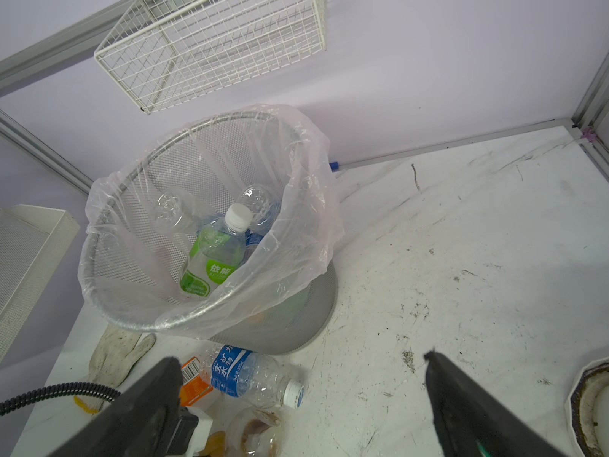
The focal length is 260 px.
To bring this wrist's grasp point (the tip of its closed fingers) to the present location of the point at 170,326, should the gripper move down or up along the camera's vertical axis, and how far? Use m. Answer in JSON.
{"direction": "down", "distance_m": 0.023}

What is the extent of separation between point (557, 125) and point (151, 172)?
74.7cm

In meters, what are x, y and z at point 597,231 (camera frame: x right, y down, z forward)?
(0.440, 0.003, 0.394)

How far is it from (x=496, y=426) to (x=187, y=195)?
41.1 centimetres

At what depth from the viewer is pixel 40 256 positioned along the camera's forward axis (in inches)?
19.16

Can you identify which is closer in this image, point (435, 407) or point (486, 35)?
point (435, 407)

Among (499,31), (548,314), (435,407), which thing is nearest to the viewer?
(435,407)

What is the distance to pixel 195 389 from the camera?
42.7cm

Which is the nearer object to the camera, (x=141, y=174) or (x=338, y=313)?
(x=141, y=174)

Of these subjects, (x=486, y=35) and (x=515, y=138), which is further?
(x=515, y=138)

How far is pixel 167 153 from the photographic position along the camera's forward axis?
1.154 ft

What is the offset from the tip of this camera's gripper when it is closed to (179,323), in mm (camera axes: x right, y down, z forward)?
(-94, 21, 103)

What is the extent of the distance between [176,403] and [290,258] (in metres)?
0.137

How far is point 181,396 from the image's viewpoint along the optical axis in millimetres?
426

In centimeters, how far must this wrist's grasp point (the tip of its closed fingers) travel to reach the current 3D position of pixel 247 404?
39.6

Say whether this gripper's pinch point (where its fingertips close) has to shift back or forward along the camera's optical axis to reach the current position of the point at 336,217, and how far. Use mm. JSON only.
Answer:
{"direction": "forward", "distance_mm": 155}

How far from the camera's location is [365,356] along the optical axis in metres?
0.401

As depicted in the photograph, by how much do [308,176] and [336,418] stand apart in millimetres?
331

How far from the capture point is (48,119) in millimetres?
562

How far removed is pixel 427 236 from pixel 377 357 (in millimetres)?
214

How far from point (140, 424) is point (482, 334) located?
431 millimetres

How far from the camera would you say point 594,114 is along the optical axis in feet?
1.597

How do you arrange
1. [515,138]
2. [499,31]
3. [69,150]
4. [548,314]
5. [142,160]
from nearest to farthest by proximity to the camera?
[142,160] < [548,314] < [499,31] < [515,138] < [69,150]

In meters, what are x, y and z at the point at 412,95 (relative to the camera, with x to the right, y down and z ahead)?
(0.211, -0.244, 0.500)

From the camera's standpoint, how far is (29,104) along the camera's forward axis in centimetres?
53.6

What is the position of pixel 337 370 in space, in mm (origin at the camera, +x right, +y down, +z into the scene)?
(50, 205, 403)

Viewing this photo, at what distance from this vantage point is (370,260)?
1.565ft
